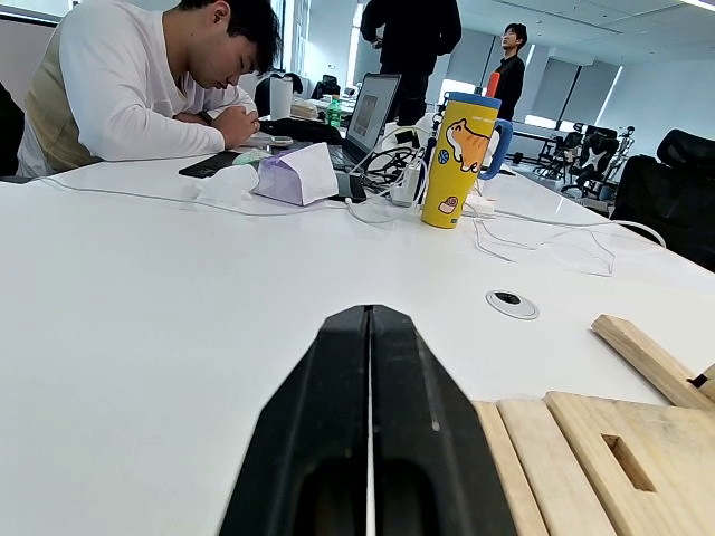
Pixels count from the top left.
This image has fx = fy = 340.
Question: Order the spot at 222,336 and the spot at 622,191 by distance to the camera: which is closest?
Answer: Between the spot at 222,336 and the spot at 622,191, the one closer to the camera is the spot at 222,336.

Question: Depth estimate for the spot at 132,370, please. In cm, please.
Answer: From the lens, the spot at 132,370 is about 22.1cm away.

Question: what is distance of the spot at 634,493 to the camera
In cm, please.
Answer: The depth of the spot at 634,493 is 17.5cm.

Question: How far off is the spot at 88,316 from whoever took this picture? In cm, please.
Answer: From where the picture was taken, the spot at 88,316 is about 25.8cm away.

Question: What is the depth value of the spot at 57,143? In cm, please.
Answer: From where the picture was taken, the spot at 57,143 is about 73.4cm away.

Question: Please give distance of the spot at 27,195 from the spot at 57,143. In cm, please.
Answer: The distance of the spot at 27,195 from the spot at 57,143 is about 44.7cm.

